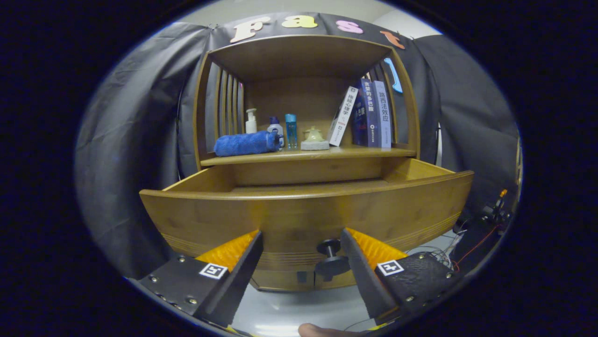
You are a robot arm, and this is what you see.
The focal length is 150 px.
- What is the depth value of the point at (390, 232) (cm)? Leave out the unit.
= 14.8
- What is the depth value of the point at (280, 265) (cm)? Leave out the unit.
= 15.4
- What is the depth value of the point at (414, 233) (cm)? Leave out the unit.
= 15.2
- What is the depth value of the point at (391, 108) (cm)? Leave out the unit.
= 37.0
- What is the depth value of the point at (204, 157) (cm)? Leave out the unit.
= 32.7
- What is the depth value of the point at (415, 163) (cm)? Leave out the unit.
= 28.7
